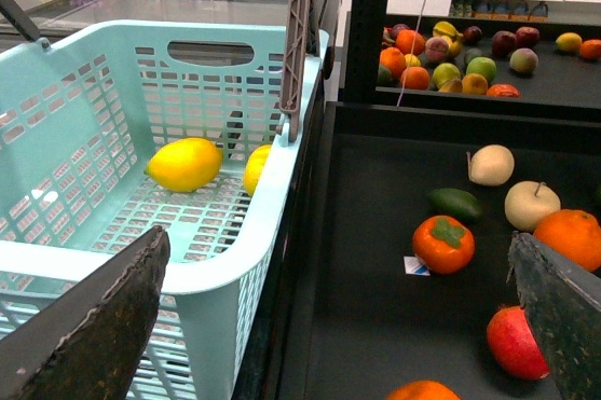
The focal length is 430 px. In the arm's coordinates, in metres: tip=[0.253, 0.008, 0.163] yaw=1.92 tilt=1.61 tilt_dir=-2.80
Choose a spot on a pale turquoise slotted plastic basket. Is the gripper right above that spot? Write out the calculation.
Pale turquoise slotted plastic basket: pixel (84, 106)
Going straight down, the gripper lands: below the image
Error right in the image ≈ -0.238 m
Error up in the image ≈ 0.358 m
Image right, in the arm's axes = (cos(yaw), sin(yaw)) = (cos(1.92), sin(1.92)) = (-0.342, 0.940)
Image up, in the arm's axes = (-sin(yaw), cos(yaw)) = (-0.940, -0.342)
Move = error right · image right + error up · image up = -0.238 · (-0.342, 0.940) + 0.358 · (-0.940, -0.342) = (-0.255, -0.346) m
Target = tip + move = (0.253, 0.008) + (-0.255, -0.346) = (-0.002, -0.338) m
Distance to move = √((-0.255)² + (-0.346)²) = 0.430 m
Lined up (within 0.02 m)? 0.430 ≥ 0.02, so no
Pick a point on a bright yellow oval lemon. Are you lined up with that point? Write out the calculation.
Bright yellow oval lemon: pixel (185, 164)
Going straight down, the gripper lands: below the image
Error right in the image ≈ -0.134 m
Error up in the image ≈ 0.354 m
Image right, in the arm's axes = (cos(yaw), sin(yaw)) = (cos(1.92), sin(1.92)) = (-0.342, 0.940)
Image up, in the arm's axes = (-sin(yaw), cos(yaw)) = (-0.940, -0.342)
Move = error right · image right + error up · image up = -0.134 · (-0.342, 0.940) + 0.354 · (-0.940, -0.342) = (-0.287, -0.247) m
Target = tip + move = (0.253, 0.008) + (-0.287, -0.247) = (-0.034, -0.239) m
Distance to move = √((-0.287)² + (-0.247)²) = 0.379 m
Lined up (within 0.02 m)? 0.379 ≥ 0.02, so no
